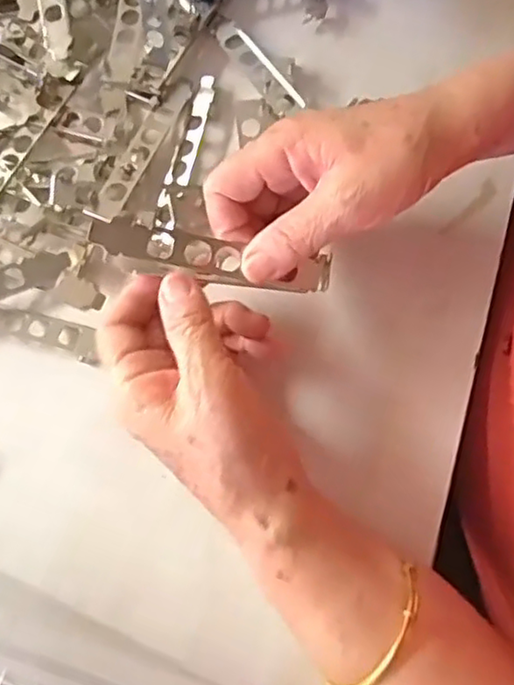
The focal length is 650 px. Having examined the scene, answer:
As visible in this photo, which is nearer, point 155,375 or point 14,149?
point 155,375

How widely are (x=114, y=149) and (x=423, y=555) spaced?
1.009 ft

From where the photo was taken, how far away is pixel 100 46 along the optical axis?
43.8cm

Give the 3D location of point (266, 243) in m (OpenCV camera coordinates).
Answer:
(0.005, -0.051, 0.322)

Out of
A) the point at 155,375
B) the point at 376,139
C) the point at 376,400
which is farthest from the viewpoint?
the point at 376,400

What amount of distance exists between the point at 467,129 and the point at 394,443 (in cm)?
18.6

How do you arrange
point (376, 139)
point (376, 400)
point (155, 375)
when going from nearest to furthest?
point (376, 139), point (155, 375), point (376, 400)

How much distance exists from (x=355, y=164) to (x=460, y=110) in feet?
0.20

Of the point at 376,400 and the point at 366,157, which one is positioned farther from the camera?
the point at 376,400

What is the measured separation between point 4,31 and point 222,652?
409 millimetres

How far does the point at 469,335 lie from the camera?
0.40 metres

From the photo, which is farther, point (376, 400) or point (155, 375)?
point (376, 400)

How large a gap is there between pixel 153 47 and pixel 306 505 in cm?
30.1

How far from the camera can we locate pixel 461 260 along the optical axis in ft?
1.34

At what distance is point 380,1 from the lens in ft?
1.42

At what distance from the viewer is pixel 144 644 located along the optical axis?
39.0 cm

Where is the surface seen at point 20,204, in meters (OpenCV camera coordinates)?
(-0.149, -0.089, 0.409)

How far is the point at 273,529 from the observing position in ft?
1.06

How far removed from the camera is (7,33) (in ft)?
1.39

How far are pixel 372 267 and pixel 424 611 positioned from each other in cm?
18.6

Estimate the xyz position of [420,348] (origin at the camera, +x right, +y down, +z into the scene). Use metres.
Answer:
(0.101, 0.001, 0.403)

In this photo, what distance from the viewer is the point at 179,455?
326mm

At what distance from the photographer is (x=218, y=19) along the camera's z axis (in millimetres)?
436
